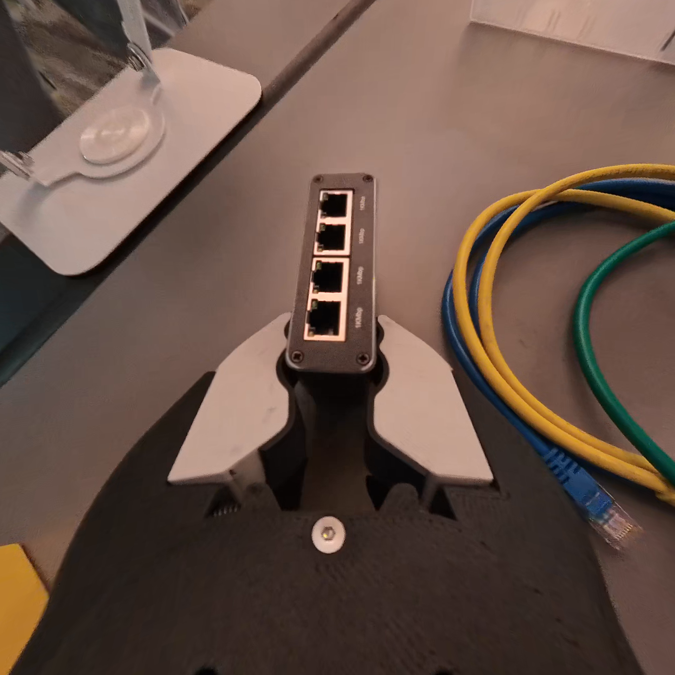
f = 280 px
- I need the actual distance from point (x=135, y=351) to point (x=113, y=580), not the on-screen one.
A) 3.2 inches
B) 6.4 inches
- B
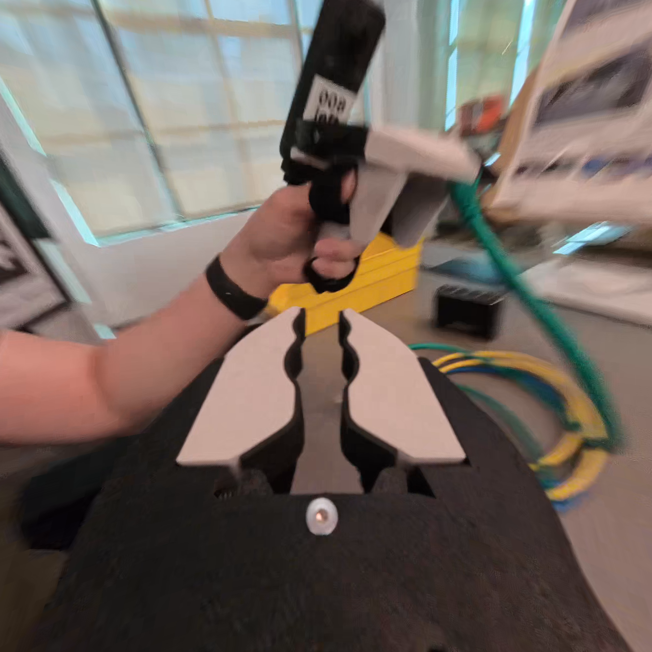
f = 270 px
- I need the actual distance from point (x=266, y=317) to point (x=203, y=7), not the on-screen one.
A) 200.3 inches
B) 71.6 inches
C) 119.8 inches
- C
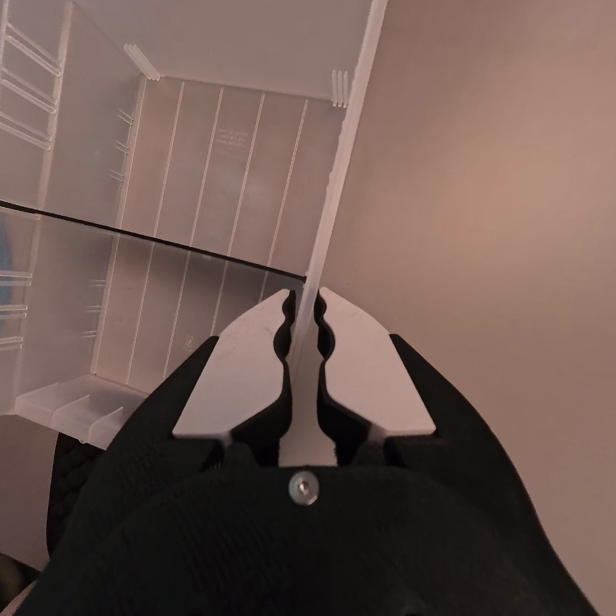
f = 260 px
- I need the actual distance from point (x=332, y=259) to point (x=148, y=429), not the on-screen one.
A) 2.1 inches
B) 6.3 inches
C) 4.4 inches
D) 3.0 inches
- B
